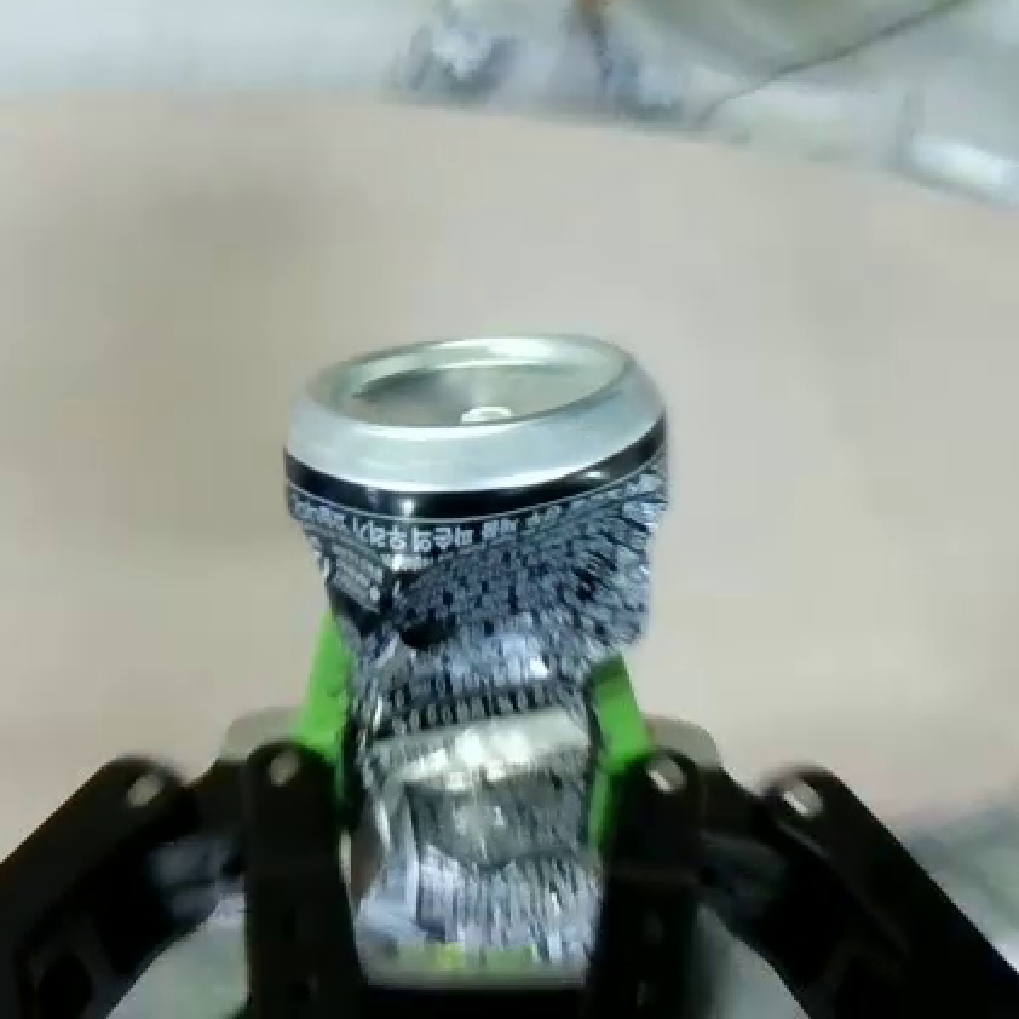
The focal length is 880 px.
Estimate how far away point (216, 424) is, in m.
0.278
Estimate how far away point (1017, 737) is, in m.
0.386
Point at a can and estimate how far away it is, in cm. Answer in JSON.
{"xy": [480, 480], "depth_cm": 11.8}
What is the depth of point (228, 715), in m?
0.309
